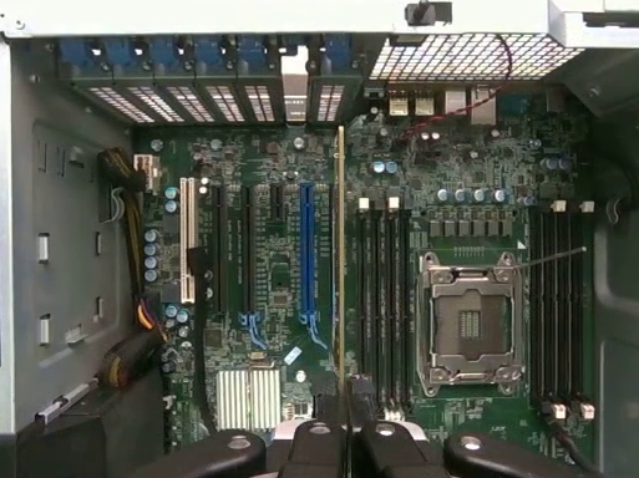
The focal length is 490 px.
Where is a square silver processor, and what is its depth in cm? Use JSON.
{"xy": [468, 309], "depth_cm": 34.7}
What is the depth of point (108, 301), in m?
0.304
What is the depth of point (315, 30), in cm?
19.9
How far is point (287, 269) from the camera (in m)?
0.348
